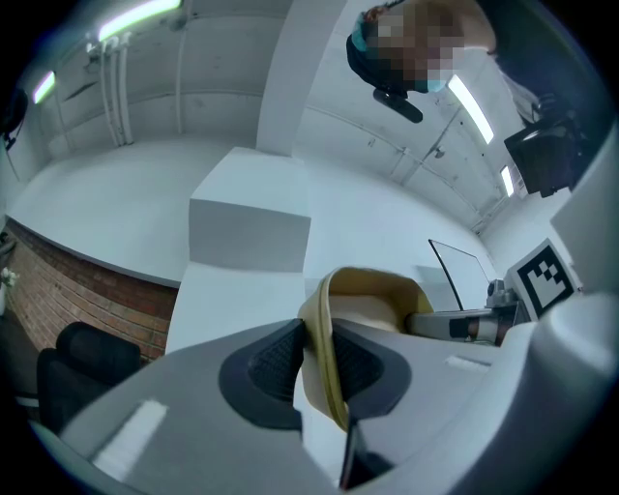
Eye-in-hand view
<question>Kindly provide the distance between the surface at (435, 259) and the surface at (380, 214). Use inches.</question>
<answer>about 23.2 in</answer>
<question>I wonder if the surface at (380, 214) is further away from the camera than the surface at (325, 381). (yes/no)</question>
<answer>yes</answer>
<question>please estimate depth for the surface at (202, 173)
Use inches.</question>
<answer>about 31.1 in</answer>
